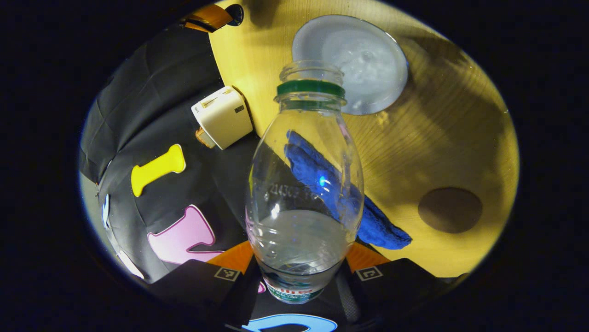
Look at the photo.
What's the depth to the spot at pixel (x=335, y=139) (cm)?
About 6.2 centimeters

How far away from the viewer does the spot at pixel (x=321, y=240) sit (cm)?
About 6.4 centimeters

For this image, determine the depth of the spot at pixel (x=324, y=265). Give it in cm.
About 6.6 centimeters

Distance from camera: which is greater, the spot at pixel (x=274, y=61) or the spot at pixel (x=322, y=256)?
The spot at pixel (x=274, y=61)

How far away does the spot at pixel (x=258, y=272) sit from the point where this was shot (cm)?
About 7.3 centimeters

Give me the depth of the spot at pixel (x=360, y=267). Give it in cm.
About 6.5 centimeters

